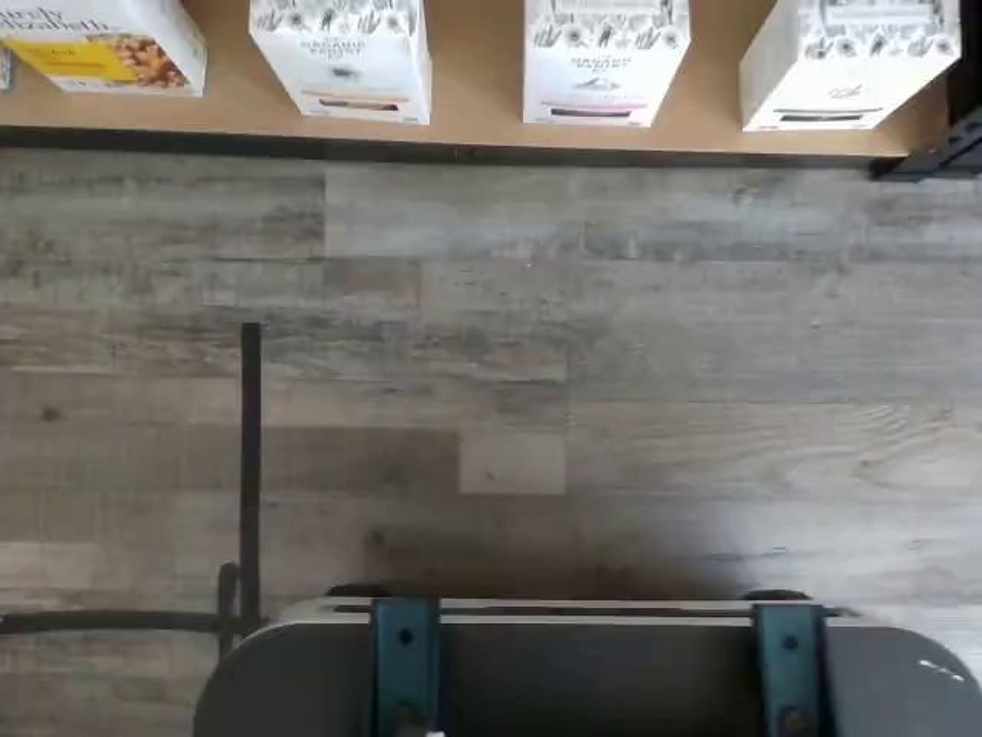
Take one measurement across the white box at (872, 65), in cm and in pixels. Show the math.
True size: about 18.5 cm
Edges: (741, 65), (949, 65)
Size in the image = 949 - 741 = 208 px
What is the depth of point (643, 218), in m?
0.935
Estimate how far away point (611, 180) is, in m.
0.939
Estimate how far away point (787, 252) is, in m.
0.933
